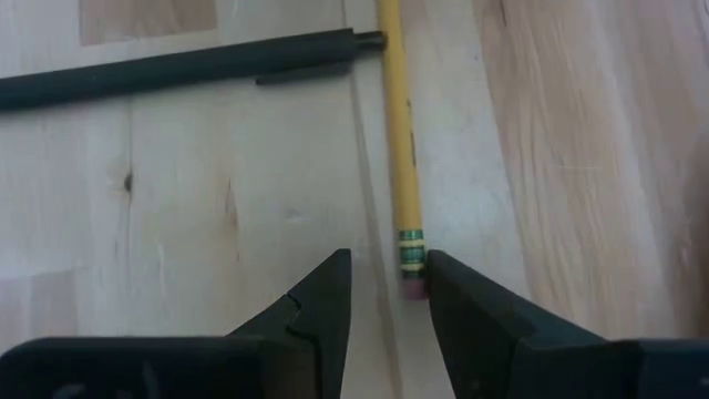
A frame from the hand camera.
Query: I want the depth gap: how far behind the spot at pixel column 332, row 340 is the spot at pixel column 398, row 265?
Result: 4.1 cm
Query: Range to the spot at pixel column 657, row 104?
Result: 12.0 cm
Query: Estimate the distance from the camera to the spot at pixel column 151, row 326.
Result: 10.9 cm
